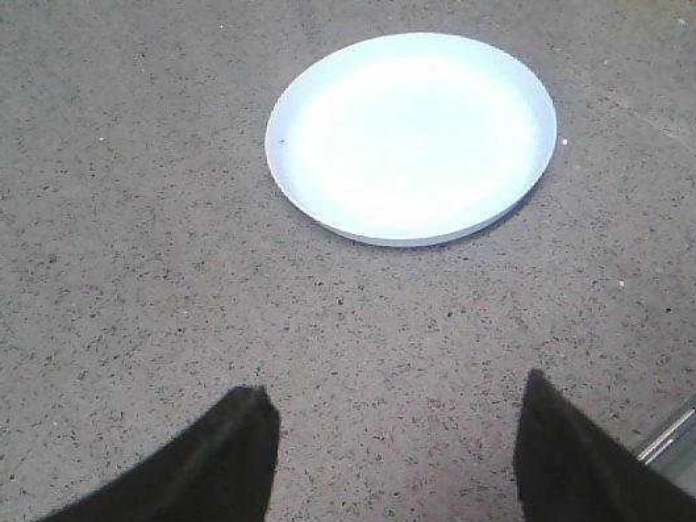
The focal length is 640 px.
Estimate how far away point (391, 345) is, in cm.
34.5
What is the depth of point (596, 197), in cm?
39.0
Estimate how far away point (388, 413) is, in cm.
32.4
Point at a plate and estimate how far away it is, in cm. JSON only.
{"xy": [409, 138], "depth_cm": 42.5}
